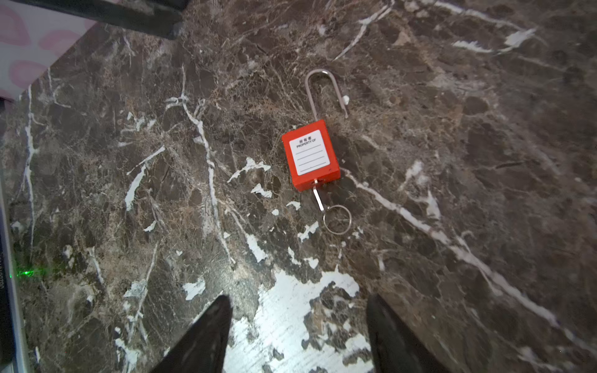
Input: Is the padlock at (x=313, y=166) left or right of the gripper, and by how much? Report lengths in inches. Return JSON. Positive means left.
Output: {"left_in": -0.6}
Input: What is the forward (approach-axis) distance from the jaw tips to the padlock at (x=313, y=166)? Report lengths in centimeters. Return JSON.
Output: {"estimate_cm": 9.5}
